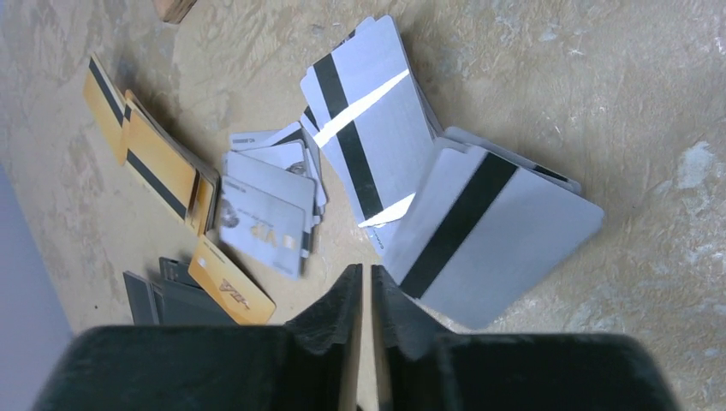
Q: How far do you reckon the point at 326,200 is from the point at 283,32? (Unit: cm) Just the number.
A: 10
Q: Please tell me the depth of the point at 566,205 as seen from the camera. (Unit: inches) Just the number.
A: 5
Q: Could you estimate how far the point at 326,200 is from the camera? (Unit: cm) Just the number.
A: 23
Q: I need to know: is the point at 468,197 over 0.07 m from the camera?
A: yes
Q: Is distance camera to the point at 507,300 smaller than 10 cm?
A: no
